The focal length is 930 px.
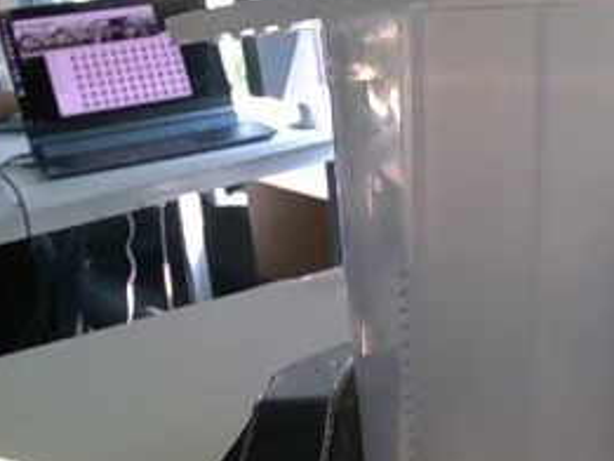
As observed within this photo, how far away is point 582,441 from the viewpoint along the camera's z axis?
0.244 ft

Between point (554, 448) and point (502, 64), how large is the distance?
3.1cm

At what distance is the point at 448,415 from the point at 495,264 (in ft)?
0.04

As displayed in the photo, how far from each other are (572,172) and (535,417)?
2.0cm

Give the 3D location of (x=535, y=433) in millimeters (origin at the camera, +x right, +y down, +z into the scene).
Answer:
(19, 17, 75)

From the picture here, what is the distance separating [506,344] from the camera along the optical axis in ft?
0.24

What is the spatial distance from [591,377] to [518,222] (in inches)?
0.56

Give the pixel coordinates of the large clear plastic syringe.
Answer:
(532,457)

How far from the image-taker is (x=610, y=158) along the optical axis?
0.07 meters

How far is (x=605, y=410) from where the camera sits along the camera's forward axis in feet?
0.24

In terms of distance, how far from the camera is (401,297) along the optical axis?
0.259 ft

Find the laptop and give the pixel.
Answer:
[121, 78]

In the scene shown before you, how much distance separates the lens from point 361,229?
81 millimetres

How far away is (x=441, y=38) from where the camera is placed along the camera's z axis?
2.84 inches

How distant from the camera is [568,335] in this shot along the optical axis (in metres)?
0.07

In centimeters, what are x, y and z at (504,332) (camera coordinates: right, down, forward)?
(1.6, 0.8, 7.5)
